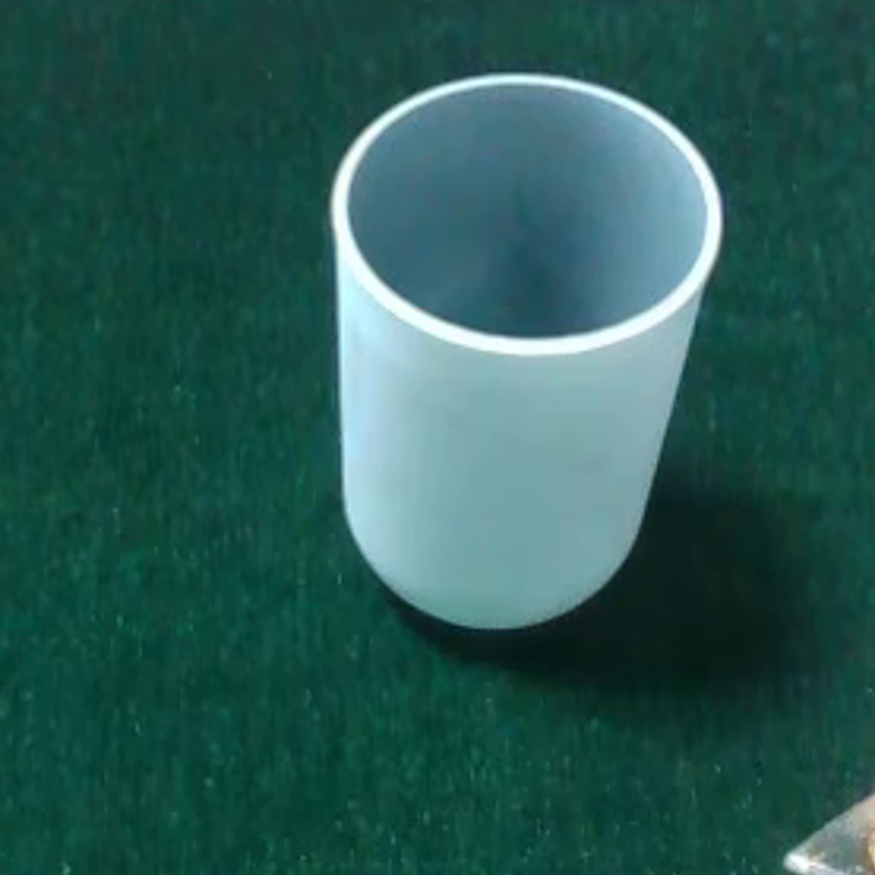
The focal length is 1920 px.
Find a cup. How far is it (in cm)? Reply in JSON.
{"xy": [525, 219], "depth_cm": 40.0}
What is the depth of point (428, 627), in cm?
43.1
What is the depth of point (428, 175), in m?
0.387
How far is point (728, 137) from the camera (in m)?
0.517
